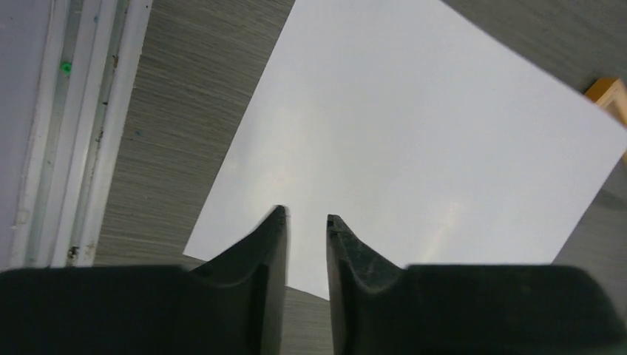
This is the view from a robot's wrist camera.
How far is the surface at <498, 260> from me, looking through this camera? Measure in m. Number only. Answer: 0.382
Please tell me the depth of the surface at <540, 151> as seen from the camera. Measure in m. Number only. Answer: 0.353
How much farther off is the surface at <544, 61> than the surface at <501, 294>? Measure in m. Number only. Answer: 0.292
